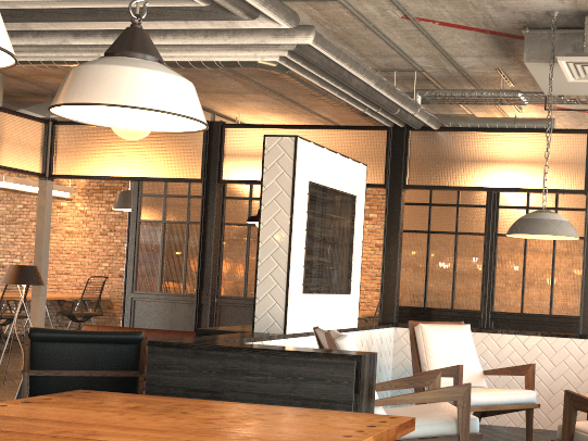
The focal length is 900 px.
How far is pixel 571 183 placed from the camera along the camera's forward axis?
8.21 meters

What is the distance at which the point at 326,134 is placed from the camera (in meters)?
9.26

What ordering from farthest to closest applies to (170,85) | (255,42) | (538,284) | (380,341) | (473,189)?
(538,284) → (473,189) → (380,341) → (255,42) → (170,85)

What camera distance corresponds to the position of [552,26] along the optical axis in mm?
6368

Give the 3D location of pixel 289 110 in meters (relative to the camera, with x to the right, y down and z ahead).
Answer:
(-0.02, -1.25, 10.68)

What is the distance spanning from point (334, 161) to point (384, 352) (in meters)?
2.01

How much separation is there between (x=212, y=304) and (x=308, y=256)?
3.53 meters

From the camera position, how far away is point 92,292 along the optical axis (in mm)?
15905

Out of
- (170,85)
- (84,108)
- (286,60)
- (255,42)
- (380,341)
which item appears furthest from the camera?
(380,341)

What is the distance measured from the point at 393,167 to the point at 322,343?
3766 millimetres

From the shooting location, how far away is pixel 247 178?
9.57 m

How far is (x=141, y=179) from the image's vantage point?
32.9 feet

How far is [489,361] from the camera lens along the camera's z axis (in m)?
7.63

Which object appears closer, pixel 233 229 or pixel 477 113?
pixel 477 113

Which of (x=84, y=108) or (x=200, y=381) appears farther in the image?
(x=200, y=381)

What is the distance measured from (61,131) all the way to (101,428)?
332 inches

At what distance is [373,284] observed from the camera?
13951mm

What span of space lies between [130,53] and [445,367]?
4598 mm

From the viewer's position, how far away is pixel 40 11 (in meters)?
6.13

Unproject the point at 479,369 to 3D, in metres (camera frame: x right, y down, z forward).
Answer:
(1.45, 1.17, 6.93)

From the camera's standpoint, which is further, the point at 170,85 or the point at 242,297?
the point at 242,297

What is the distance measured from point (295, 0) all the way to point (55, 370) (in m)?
2.91

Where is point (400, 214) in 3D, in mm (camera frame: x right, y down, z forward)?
(1038, -61, 8822)
